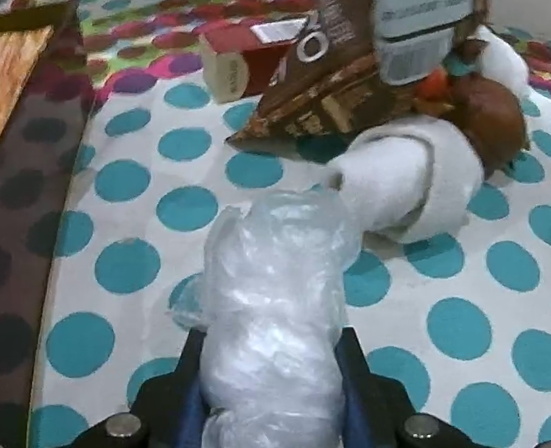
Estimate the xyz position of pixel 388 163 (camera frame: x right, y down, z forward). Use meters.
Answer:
(0.035, -0.019, 0.138)

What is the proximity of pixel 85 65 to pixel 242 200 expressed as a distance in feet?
0.372

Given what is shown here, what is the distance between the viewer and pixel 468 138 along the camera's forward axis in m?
0.172

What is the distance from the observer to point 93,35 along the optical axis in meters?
0.280

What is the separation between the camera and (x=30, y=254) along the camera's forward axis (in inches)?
5.25

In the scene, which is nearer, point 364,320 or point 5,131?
point 5,131

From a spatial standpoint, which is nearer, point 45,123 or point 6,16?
point 45,123

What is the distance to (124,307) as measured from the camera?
0.143 m

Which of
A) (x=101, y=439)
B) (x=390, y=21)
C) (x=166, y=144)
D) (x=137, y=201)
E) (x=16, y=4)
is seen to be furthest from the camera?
(x=16, y=4)

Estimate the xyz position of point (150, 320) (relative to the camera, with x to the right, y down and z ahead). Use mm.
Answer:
(-40, 32, 141)

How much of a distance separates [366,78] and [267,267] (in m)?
0.082

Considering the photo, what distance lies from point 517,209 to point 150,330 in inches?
6.19

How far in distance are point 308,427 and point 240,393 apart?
0.017 metres

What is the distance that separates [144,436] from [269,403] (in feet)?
0.103

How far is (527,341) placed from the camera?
0.449 ft

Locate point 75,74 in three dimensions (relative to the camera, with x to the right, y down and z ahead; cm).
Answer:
(-9.3, -6.9, 18.8)

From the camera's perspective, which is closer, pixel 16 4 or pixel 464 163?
pixel 464 163

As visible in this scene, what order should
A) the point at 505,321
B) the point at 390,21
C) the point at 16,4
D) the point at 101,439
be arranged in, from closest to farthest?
the point at 101,439, the point at 390,21, the point at 505,321, the point at 16,4

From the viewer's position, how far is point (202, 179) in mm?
185

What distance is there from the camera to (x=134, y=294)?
0.481 feet

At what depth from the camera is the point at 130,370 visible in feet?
0.422

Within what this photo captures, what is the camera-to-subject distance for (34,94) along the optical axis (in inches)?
5.52

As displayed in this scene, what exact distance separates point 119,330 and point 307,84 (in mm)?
112
